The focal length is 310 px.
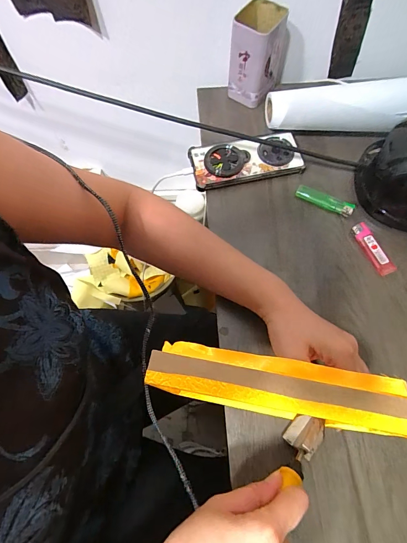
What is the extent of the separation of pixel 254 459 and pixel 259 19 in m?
0.60

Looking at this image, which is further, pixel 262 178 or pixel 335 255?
pixel 262 178

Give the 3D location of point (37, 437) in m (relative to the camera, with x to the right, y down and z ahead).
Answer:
(-0.116, 0.117, 0.220)

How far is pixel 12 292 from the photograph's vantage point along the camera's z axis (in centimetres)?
22.8

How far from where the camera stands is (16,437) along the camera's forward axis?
0.21 m

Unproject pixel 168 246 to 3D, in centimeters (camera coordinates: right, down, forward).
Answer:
(-4.0, -2.8, 36.3)

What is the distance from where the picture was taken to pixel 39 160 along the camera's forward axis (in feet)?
0.99

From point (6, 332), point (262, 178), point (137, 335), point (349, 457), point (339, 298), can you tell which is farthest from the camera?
point (137, 335)

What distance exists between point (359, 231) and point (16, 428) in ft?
1.41

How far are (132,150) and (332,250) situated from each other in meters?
0.52

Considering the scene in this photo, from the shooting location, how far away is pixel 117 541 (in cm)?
39.8

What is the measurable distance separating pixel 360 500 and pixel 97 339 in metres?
0.40

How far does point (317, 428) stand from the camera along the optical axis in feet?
1.02

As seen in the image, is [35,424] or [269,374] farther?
[35,424]

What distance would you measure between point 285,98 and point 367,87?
130 mm

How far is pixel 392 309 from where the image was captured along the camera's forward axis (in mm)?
390

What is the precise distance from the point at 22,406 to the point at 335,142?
0.53 meters

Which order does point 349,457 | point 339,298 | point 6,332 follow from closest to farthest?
point 6,332
point 349,457
point 339,298

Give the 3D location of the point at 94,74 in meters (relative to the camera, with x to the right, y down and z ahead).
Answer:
(-0.187, -0.340, 0.549)

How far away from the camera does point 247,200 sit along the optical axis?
455 mm

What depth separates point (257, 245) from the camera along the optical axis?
1.406 feet

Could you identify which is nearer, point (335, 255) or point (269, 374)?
point (269, 374)

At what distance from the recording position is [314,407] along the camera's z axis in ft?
0.61
